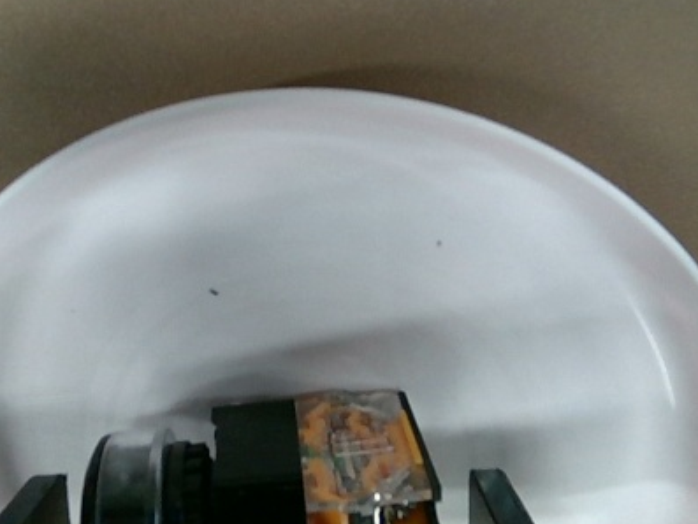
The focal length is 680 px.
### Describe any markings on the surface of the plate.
The plate is plain and glossy with a couple of tiny dark specks on it.

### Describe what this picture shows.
A black device with a clear-covered orange section lies between the tips of a gripper over a glossy white plate on a brown surface.

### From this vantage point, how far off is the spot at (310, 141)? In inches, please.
5.1

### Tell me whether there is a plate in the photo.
Yes, there is a plate in the photo.

